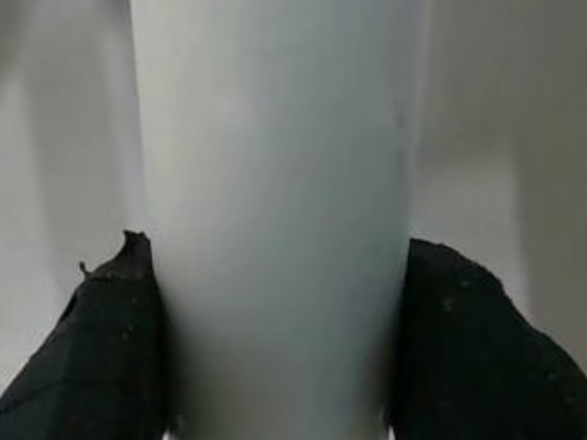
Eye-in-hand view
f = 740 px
how far away is the spot at pixel [442, 411] from the camera in this shot
Give it in cm. Round it. About 8 cm from the camera.
how far away is the white table leg at [272, 111] from the camera in this shot
Give it in cm. Round it. About 7 cm from the camera.
how far away is the spot at pixel [209, 149] from the camera in this shot
Give it in cm. Round it. About 7 cm from the camera.
how far away is the spot at pixel [413, 35] from the camera in this shot
Give it in cm. Round it. About 7 cm from the camera.
how far away is the spot at pixel [529, 381] from the camera in this shot
Give it in cm. Round it. About 7 cm from the camera.
how far away is the spot at pixel [339, 66] from the camera in this shot
Give it in cm. Round it. About 7 cm from the camera.
What's the distance from my viewpoint to the spot at pixel [332, 142] (cm)? Round it. I'd estimate 7 cm.
